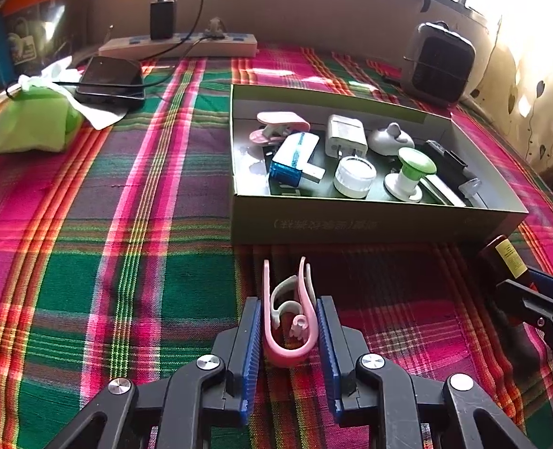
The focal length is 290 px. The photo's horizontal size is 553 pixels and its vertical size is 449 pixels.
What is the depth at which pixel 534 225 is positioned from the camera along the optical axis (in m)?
0.236

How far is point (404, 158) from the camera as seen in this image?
7.69 inches

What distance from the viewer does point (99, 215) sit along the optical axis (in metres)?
0.162

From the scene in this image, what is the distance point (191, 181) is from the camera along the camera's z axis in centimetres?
19.3

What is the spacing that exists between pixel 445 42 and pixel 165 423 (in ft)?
1.719

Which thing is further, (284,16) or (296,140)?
(284,16)

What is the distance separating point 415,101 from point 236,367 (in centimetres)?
46.3

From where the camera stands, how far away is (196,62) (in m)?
0.370

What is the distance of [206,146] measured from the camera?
0.223 m

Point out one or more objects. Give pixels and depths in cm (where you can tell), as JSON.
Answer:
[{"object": "power strip", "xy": [177, 44], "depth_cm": 36.4}, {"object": "pink clip", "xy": [280, 125], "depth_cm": 21.8}, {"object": "green tissue pack", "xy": [35, 121]}, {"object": "white charger", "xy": [346, 135], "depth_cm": 22.5}, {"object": "phone", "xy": [111, 80], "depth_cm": 25.4}, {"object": "white jar", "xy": [354, 175], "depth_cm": 19.3}]

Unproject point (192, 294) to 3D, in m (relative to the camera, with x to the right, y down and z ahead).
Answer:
(-0.042, 0.035, 0.139)

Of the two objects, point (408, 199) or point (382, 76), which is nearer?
point (408, 199)

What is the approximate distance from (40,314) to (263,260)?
130 mm

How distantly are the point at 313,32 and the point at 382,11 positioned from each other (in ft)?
0.529

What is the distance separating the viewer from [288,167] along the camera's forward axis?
0.626 ft

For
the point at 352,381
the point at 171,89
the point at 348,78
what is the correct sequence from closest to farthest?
the point at 352,381 → the point at 171,89 → the point at 348,78

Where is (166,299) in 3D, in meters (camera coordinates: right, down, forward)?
(-0.055, 0.037, 0.135)

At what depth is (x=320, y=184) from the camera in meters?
0.206
